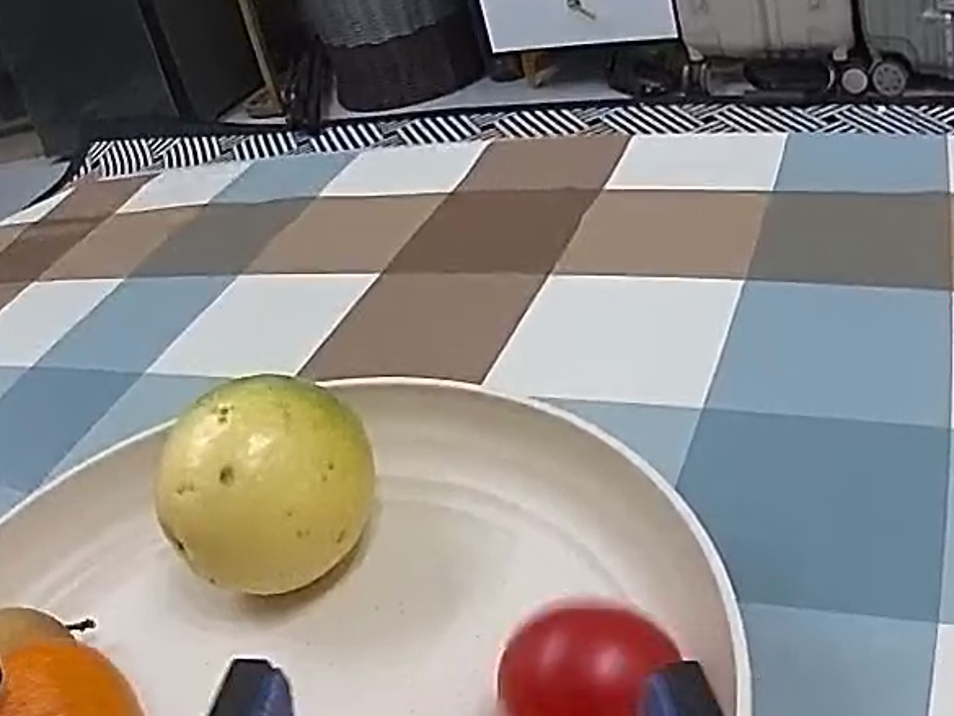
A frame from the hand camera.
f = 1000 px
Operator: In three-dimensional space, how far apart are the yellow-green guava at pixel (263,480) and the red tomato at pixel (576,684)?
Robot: That's roughly 8.7 cm.
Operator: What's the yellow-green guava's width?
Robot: 5.4 cm or so.
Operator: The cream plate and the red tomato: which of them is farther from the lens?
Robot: The cream plate sits farther back.
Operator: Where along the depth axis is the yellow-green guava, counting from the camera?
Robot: 22.5 cm.
